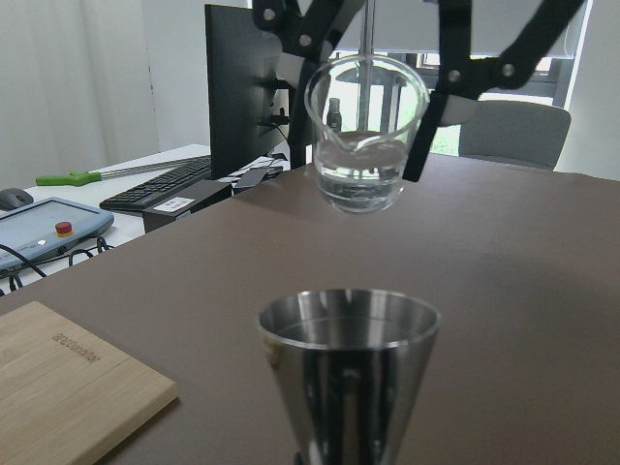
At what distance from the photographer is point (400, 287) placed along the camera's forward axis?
23.42 inches

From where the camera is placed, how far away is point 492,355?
1.548 feet

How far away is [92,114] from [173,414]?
2341mm

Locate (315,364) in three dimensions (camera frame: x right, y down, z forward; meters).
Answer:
(0.001, 0.028, 0.096)

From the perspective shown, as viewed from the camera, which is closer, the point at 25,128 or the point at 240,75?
the point at 240,75

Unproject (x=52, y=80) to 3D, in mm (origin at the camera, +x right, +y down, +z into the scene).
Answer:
(-1349, -807, 2347)

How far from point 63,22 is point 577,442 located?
2.57m

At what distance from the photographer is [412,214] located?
32.58 inches

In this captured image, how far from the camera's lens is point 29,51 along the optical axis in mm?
2287

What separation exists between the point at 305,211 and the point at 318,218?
0.04 metres

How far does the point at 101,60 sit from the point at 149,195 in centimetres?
151.9

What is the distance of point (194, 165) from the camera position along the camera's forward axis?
1.36 meters

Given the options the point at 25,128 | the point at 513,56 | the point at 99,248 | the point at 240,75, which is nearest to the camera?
the point at 513,56

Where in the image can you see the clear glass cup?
(365, 145)

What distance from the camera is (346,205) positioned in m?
0.25

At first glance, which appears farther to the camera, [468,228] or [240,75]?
[240,75]

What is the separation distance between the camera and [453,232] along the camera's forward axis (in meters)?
0.75

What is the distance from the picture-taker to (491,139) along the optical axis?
2013 millimetres
